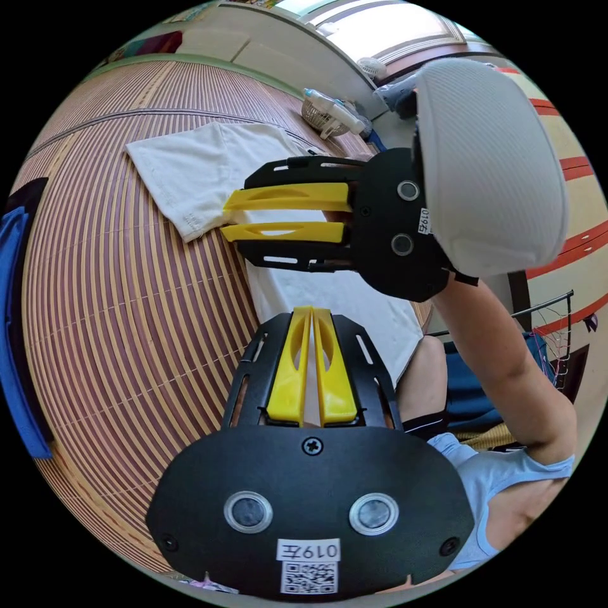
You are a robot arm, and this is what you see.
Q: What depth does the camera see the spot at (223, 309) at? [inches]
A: 7.0 inches.
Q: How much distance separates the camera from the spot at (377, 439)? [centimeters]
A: 4.5 centimeters.
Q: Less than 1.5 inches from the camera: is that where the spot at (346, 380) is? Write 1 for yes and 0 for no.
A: 0
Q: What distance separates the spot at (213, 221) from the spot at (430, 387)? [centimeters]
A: 84.1 centimeters.
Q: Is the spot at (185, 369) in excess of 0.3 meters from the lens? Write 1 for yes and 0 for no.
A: 0
